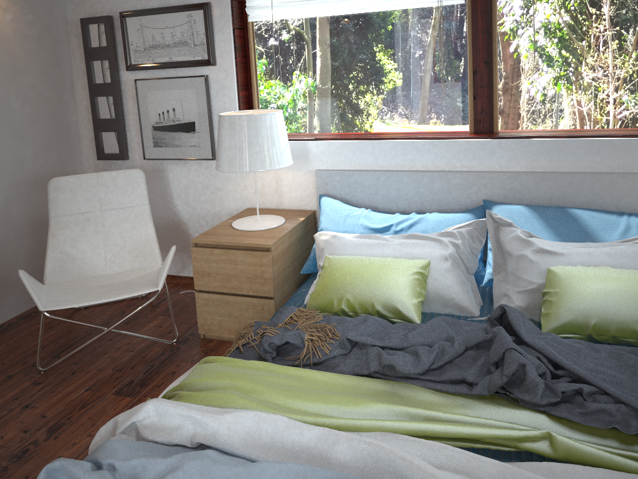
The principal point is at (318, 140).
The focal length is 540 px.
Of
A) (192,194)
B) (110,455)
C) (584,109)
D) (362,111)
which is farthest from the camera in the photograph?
(192,194)

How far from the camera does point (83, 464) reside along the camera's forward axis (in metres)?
1.28

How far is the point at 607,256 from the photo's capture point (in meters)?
2.07

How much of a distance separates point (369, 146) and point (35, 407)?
1.91 m

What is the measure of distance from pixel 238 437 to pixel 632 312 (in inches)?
52.9

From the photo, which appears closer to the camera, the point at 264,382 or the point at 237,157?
the point at 264,382

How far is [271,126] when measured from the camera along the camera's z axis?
2671 mm

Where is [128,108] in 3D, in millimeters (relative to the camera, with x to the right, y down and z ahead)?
(-1203, -205, 3424)

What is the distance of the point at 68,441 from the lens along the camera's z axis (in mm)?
1994

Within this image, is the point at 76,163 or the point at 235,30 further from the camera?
the point at 76,163

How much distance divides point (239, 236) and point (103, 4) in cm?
178

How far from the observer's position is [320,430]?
1.40 m

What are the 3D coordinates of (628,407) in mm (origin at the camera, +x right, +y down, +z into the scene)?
(769, 661, 1348)

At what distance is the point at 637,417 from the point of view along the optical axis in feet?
4.37

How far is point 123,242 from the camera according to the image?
2980 mm

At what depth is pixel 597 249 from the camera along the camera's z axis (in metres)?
2.12

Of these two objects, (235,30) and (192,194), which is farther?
(192,194)

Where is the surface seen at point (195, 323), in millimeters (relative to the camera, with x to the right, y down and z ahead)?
(-654, 970, 2889)

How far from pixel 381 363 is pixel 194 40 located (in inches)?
85.8

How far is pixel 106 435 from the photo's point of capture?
1529 millimetres

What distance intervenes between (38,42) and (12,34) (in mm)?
182

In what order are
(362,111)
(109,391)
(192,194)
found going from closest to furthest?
(109,391), (362,111), (192,194)

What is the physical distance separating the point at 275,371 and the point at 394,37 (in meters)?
1.87
